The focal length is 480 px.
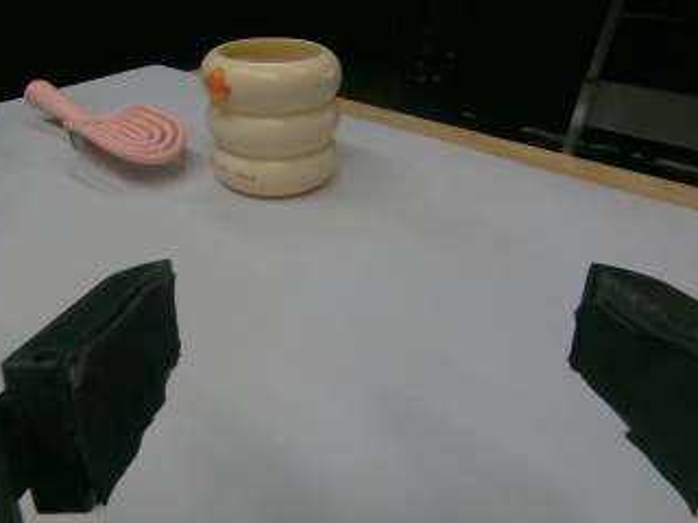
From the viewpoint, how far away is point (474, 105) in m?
1.919

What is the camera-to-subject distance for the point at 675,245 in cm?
32.9

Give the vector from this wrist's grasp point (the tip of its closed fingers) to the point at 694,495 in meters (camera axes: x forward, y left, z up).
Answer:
(-0.044, -0.045, -0.027)

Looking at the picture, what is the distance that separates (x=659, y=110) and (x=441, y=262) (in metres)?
1.534

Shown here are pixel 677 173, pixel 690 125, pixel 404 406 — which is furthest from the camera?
pixel 677 173

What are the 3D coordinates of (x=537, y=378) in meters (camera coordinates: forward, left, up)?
(0.232, -0.090, -0.056)

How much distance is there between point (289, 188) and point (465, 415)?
21.0 cm

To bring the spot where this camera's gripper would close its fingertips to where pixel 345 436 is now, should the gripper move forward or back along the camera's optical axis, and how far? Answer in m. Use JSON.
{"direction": "forward", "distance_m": 0.088}

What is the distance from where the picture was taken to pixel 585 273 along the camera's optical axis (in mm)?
300

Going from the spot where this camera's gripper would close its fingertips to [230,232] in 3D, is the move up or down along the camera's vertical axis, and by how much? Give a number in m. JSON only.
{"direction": "up", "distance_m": 0.027}

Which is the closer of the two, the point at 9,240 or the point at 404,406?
the point at 404,406

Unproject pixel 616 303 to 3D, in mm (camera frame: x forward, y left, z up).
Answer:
(83, -46, -7)

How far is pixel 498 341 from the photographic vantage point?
25.0 centimetres

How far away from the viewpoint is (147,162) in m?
0.362

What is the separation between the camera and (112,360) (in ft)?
0.217

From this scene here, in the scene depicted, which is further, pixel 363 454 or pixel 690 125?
pixel 690 125

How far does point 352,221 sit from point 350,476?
0.627 ft

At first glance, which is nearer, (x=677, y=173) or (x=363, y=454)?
(x=363, y=454)

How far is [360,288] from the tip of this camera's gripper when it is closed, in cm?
16.8

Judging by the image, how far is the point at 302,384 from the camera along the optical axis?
222 millimetres

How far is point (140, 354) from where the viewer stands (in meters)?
0.074

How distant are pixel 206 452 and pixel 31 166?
33.5 cm

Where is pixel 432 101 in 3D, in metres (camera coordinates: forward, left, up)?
(1.925, -0.336, 0.646)

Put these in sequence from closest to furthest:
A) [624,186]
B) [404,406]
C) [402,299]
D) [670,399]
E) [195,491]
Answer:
1. [670,399]
2. [195,491]
3. [404,406]
4. [402,299]
5. [624,186]

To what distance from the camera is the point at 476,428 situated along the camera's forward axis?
20.7 cm

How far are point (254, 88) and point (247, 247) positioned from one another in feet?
0.343

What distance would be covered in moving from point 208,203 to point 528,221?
237 mm
